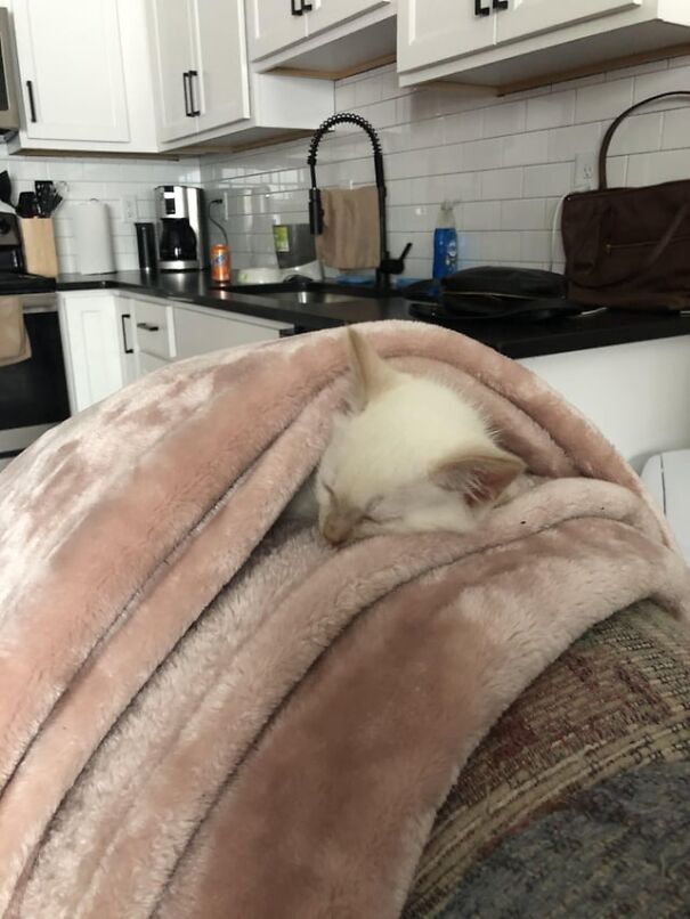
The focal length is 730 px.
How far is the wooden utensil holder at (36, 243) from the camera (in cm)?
311.3
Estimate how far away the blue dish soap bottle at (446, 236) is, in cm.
219.3
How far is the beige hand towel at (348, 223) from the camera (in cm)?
245.1
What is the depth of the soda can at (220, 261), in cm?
283.0
